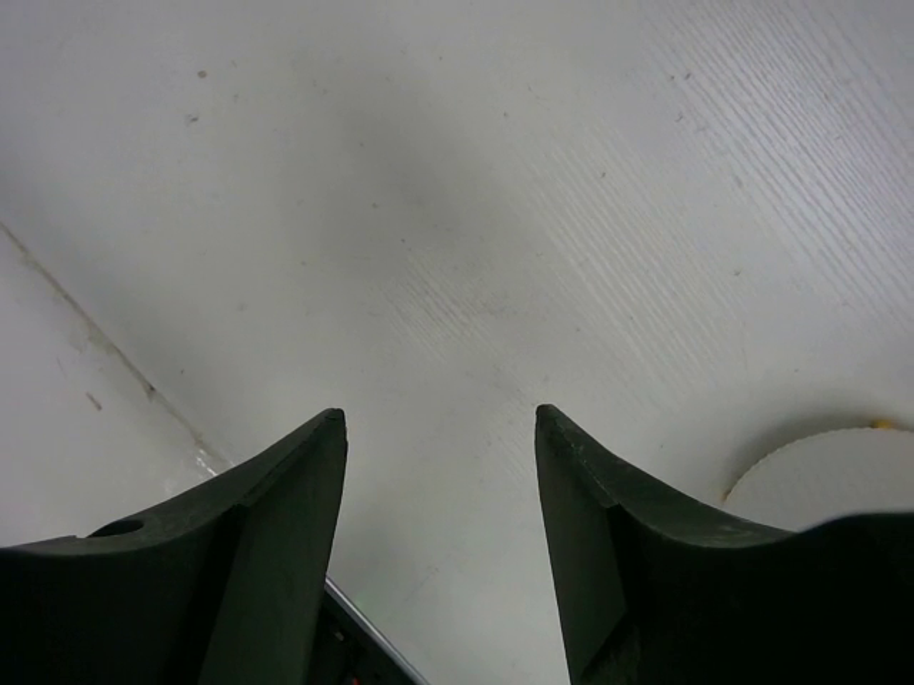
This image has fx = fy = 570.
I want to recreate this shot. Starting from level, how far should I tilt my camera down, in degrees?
64 degrees
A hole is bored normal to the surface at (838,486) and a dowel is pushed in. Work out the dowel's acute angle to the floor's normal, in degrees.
87 degrees
